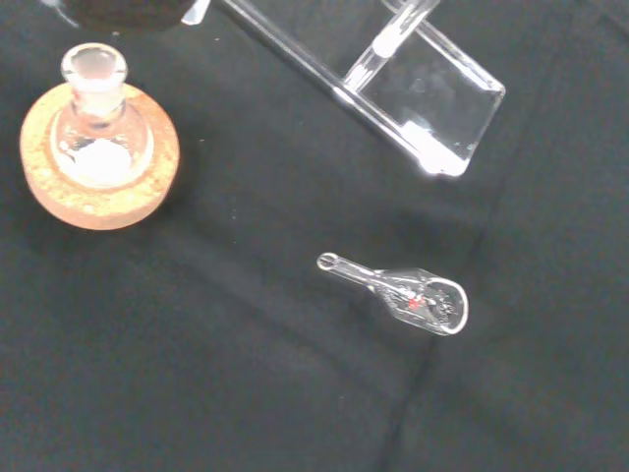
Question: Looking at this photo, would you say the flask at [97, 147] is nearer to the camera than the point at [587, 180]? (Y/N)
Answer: Y

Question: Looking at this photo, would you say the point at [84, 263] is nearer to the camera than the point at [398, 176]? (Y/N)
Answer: Y

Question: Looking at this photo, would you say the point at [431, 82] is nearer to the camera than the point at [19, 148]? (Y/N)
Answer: N

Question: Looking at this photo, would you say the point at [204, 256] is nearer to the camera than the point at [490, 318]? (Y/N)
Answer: Y

